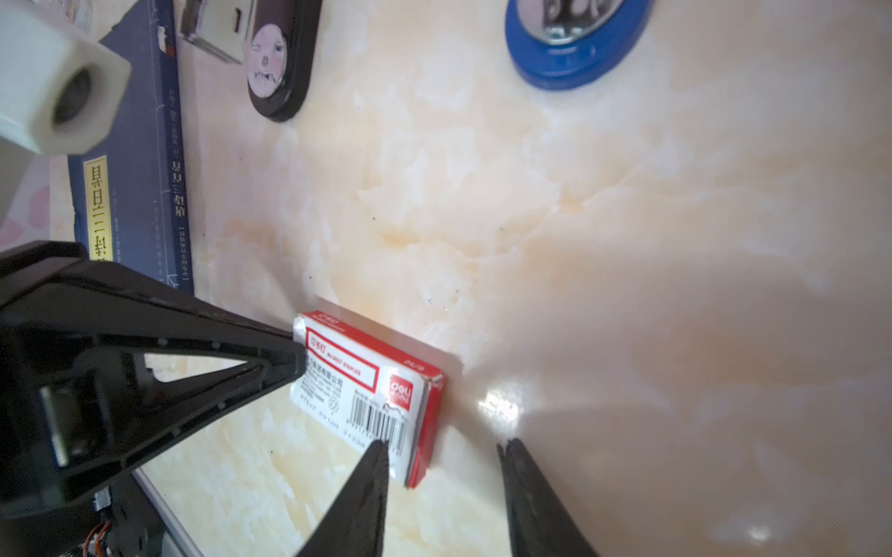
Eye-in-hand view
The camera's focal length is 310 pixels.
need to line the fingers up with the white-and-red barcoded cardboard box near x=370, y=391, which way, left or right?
left
